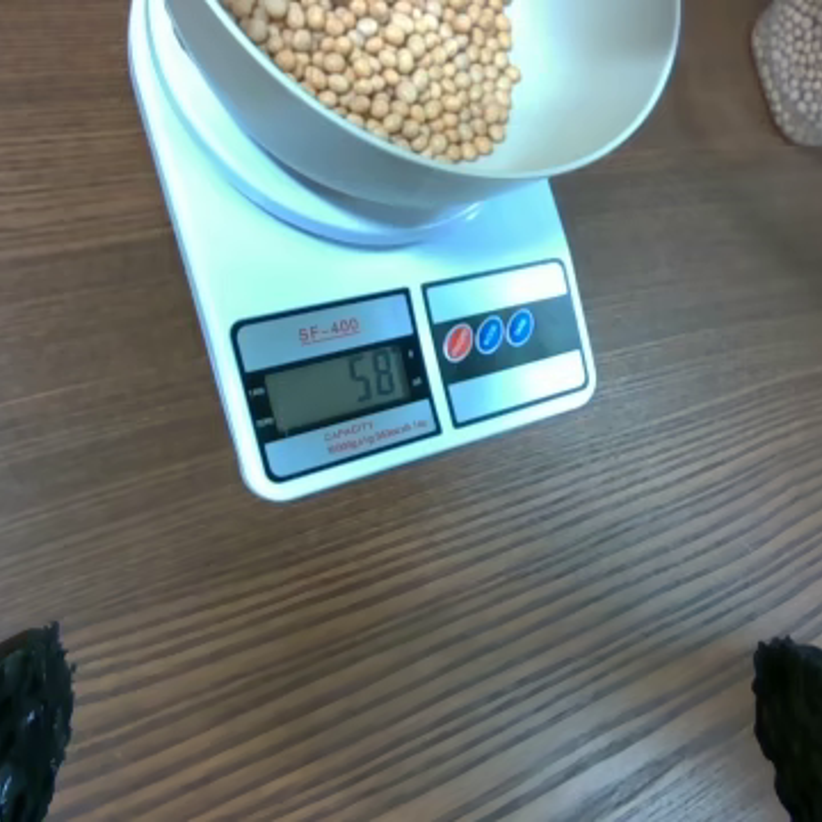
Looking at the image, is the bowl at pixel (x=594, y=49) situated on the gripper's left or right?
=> right
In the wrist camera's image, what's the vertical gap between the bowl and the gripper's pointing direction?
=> up: 7.3 cm
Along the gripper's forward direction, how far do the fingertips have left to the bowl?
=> 22.1 cm
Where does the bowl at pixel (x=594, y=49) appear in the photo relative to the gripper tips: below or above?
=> above
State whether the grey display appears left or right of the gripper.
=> left
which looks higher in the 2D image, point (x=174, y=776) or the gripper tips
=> the gripper tips
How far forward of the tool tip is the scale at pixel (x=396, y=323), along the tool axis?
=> 18.6 cm
